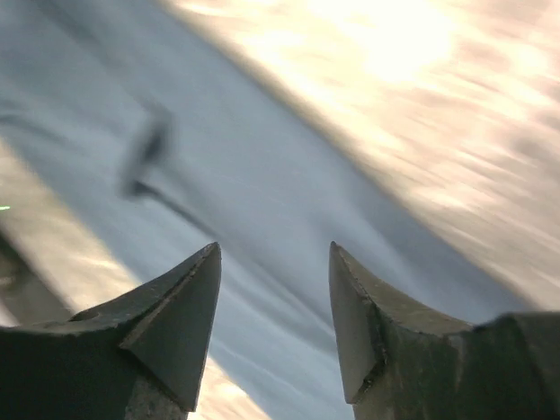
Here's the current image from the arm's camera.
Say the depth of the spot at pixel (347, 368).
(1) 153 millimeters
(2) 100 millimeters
2

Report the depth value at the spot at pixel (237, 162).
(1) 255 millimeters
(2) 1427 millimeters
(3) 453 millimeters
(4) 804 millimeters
1

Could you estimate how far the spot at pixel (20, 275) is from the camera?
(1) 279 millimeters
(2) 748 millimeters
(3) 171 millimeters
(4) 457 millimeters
4

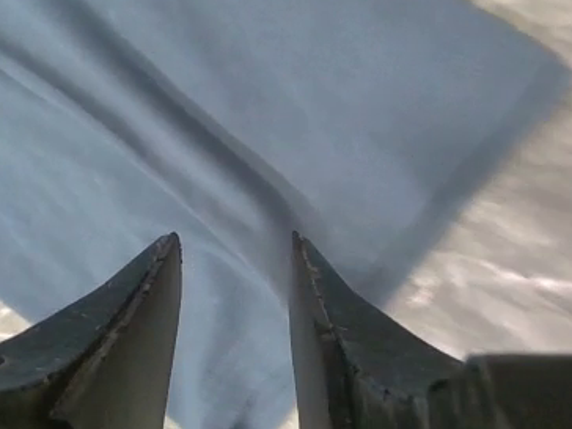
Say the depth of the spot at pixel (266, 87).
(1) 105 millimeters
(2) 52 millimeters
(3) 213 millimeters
3

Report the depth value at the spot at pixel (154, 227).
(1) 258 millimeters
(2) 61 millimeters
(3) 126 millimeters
1

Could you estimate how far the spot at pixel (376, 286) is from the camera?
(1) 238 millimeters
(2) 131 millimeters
1

